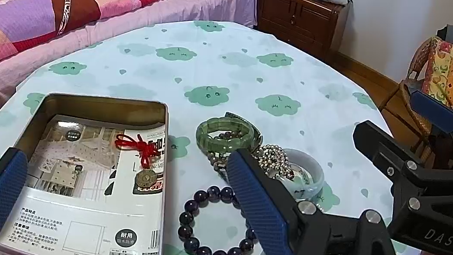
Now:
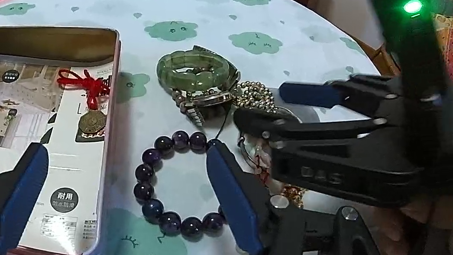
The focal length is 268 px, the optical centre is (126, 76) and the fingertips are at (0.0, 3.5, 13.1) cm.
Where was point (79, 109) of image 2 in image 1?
[135, 167]
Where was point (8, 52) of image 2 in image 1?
[68, 114]
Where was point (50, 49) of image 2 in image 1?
[105, 113]
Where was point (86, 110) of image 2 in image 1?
[140, 168]
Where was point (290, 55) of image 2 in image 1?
[306, 115]
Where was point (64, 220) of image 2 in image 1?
[126, 252]
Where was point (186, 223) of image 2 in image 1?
[215, 254]
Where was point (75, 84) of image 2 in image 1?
[130, 146]
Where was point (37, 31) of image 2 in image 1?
[96, 99]
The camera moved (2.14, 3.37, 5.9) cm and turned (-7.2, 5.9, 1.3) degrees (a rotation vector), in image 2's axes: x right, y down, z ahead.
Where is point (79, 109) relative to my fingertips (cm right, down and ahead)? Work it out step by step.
Same point in image 1: (135, 167)
Lens distortion: small
Corrected for the turn = (135, 167) rotated by (7.2, -5.9, -1.3) degrees = (109, 131)
Shift in x = 109 - 79 = 30 px
Pixels from centre = 109 - 126 = -17 px
Depth = (focal length · move right - pixels from centre · move ahead) / shift = (268 · 2.14 - (-17) · 5.9) / 30 = (573.52 - (-100.3)) / 30 = 673.82 / 30 = 22.5 cm
Right of the camera = (x - centre x) · depth / focal length = (79 - 126) · 22.5 / 268 = -3.9 cm
Down from the camera = (y - centre y) · depth / focal length = (109 - 76) · 22.5 / 268 = 2.8 cm
From the fingertips = (right, down, depth) - fingertips = (-3.9, 2.8, 22.5) - (0.0, 3.5, 13.1) = (-3.9, -0.7, 9.4) cm
Would the fingertips close on that exact spot? no
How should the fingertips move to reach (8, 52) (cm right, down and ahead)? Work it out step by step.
Same point in image 1: (68, 114)
Lens distortion: too large to triangulate
Estimated depth ≈ 26.6 cm
Right of the camera ≈ -12.6 cm
Down from the camera ≈ -2.6 cm
From the fingertips = (right, down, depth) - fingertips = (-12.6, -2.6, 26.6) - (0.0, 3.5, 13.1) = (-12.6, -6.1, 13.5) cm
Would the fingertips close on that exact spot? no
